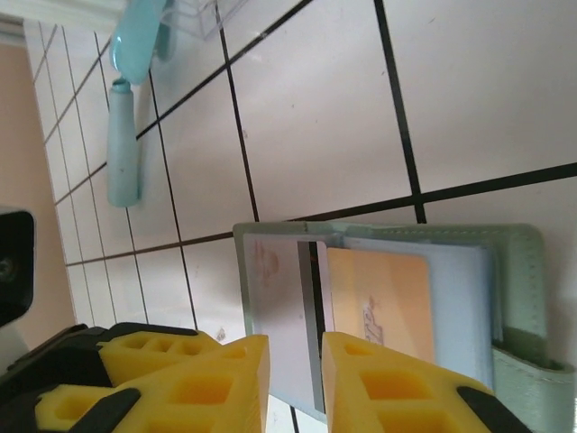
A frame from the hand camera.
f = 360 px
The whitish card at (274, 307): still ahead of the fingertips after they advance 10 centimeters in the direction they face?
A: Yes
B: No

B

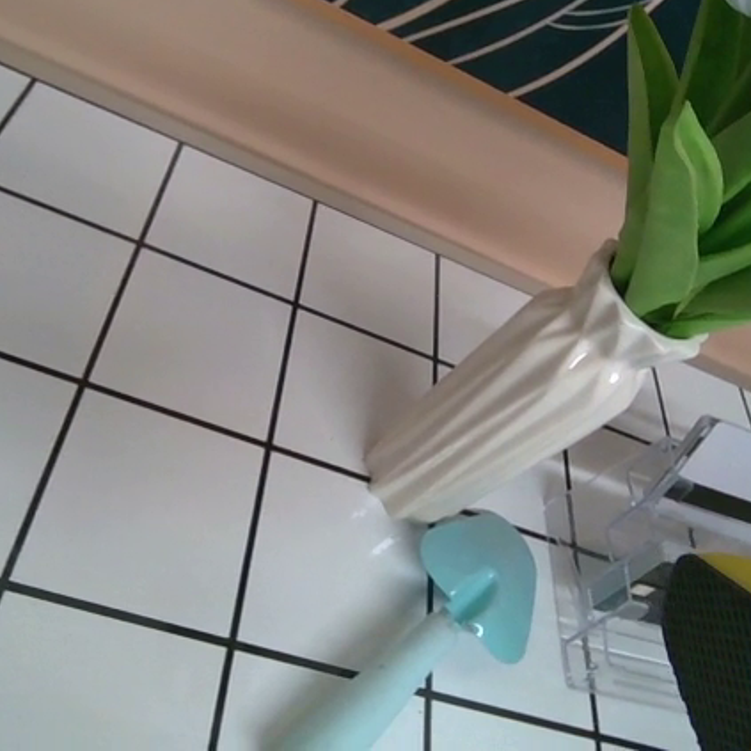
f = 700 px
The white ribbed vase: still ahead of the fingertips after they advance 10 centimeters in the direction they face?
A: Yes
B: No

A

